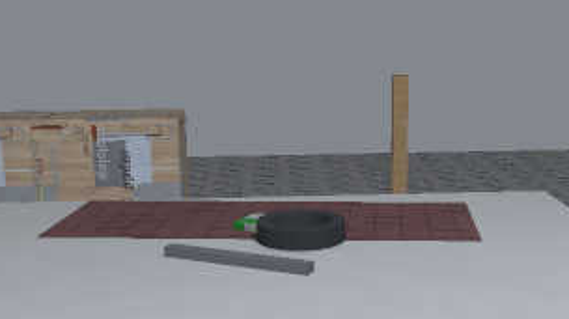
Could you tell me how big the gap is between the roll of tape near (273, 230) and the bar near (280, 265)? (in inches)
2.2

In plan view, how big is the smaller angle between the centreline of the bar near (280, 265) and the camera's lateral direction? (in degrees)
27

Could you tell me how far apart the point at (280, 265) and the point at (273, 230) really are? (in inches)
3.6

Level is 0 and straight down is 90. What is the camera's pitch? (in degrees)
10

